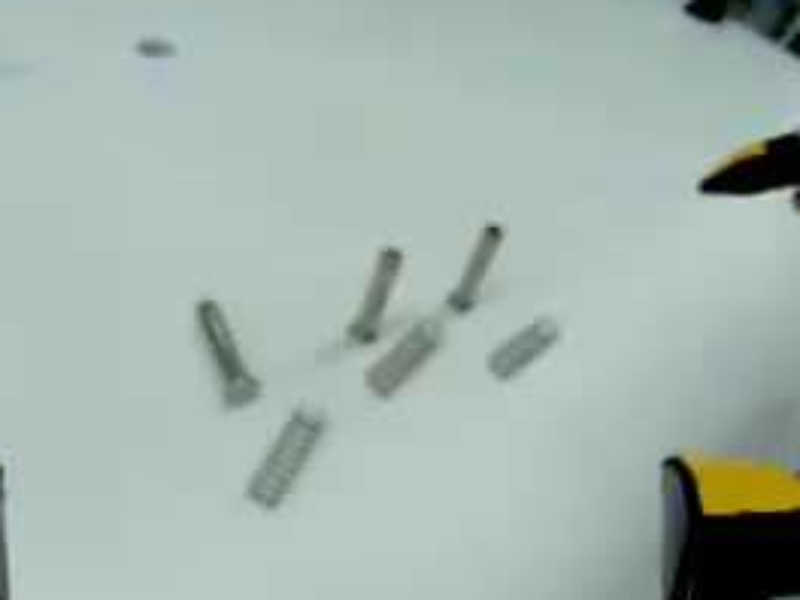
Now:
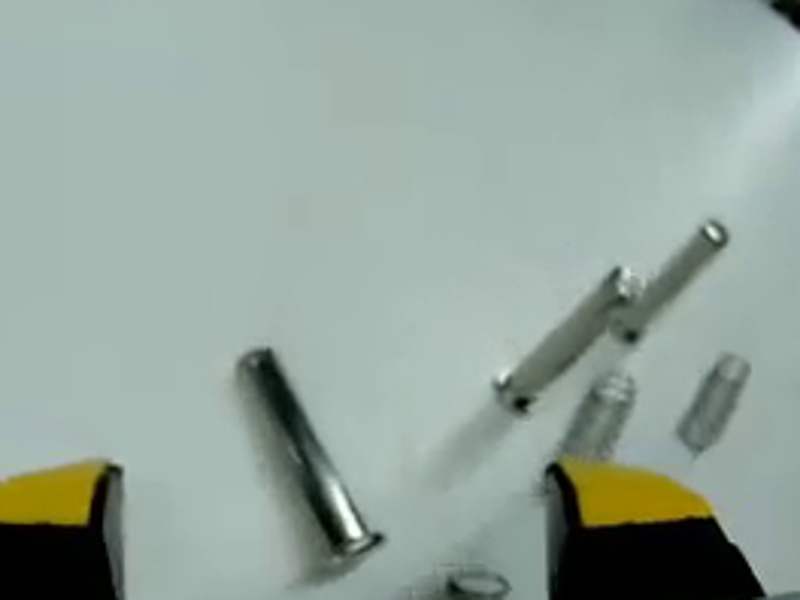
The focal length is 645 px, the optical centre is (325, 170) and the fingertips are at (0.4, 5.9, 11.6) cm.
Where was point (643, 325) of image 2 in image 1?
[472, 297]
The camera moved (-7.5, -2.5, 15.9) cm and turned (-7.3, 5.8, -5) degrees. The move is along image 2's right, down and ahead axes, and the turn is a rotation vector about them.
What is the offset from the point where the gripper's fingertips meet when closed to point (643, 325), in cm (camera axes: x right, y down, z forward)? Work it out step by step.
Same point in image 1: (472, 297)
Lens distortion: too large to triangulate
Depth ≈ 21.8 cm
Right of the camera ≈ 12.0 cm
Down from the camera ≈ 5.9 cm
From the fingertips = (right, down, depth) - fingertips = (12.0, 5.9, 21.8) - (0.4, 5.9, 11.6) = (11.6, 0.0, 10.2) cm
If I closed now, would that point be between the fingertips? no
